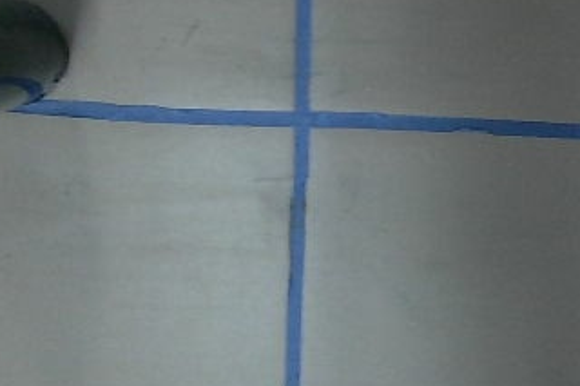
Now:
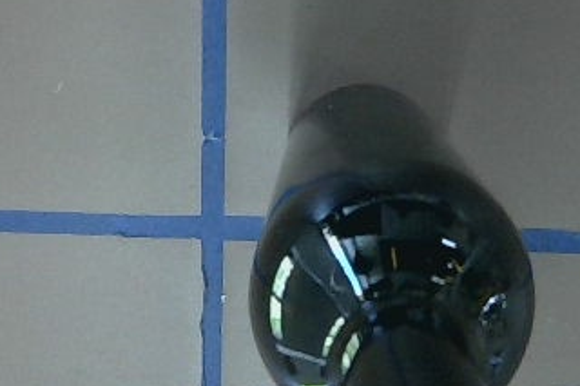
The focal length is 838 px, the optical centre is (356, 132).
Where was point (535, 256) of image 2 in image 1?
[142, 125]
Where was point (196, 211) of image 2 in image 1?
out of view
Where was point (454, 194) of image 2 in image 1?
out of view
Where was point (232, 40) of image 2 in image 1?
out of view
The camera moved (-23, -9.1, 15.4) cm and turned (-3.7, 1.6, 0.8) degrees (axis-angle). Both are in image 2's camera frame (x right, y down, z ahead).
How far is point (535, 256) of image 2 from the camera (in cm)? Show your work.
In image 1: (142, 125)
Lens distortion: small
Corrected for the turn = (142, 125) rotated by (3.7, -1.6, -0.8) degrees = (116, 74)
Disparity in x = 116 - 535 = -419 px
Pixels from centre = 116 - 356 = -240 px
Depth = (focal length * move right - pixels from centre * move ahead) / disparity = (838 * (-23) - (-240) * 15.4) / (-419) = (-19274 - (-3696)) / (-419) = -15578 / (-419) = 37.2 cm
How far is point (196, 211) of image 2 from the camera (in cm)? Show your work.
In image 1: out of view, so can't triangulate
Depth by eye: about 36.1 cm
